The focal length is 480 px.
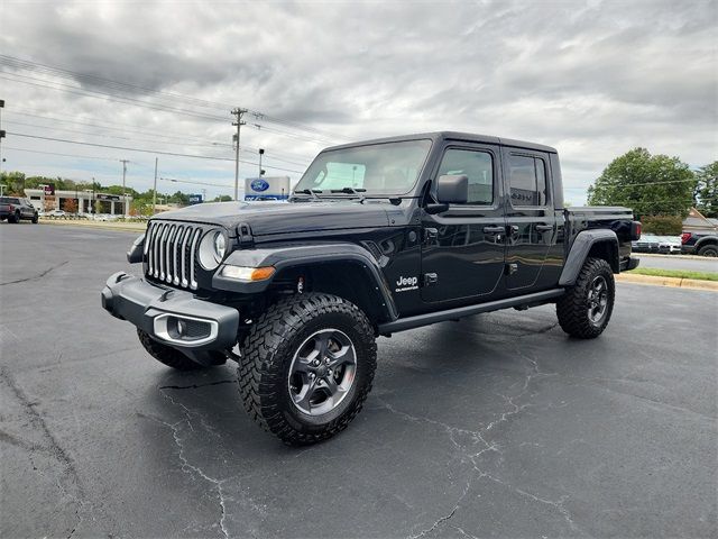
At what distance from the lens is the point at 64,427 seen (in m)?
2.90

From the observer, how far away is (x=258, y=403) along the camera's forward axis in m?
2.56

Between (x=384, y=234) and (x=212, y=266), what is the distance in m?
1.12

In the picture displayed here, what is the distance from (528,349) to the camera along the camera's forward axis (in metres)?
4.85

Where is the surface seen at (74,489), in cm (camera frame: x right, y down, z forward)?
(-135, 104, 228)

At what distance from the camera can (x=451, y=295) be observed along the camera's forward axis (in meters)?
3.73

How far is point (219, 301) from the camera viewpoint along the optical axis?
2773 mm

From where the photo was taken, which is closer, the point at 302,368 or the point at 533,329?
the point at 302,368

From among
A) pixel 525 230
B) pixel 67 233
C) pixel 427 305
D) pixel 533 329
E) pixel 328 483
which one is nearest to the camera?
pixel 328 483

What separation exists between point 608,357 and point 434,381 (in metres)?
1.92

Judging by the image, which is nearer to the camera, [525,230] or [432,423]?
[432,423]

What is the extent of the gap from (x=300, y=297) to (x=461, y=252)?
4.78 feet

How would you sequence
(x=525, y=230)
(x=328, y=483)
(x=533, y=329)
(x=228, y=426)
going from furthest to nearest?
(x=533, y=329) → (x=525, y=230) → (x=228, y=426) → (x=328, y=483)

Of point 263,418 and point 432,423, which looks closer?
point 263,418

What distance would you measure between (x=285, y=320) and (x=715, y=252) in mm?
24695

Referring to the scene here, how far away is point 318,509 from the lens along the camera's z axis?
2.19 meters

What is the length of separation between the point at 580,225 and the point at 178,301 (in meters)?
4.08

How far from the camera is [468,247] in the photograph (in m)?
3.74

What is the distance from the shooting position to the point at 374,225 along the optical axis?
10.3 ft

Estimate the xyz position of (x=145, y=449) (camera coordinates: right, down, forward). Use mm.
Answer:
(-1186, 999, 2672)

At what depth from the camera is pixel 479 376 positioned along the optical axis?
4.02m

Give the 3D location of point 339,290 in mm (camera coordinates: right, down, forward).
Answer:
(-132, 140, 3238)

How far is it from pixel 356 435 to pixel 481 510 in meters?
0.94
